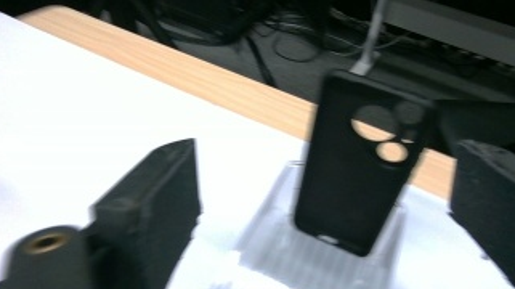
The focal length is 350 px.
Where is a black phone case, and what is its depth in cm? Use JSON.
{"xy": [353, 182], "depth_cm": 26.6}
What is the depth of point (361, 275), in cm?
29.9
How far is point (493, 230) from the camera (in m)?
0.082
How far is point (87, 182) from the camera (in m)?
0.338
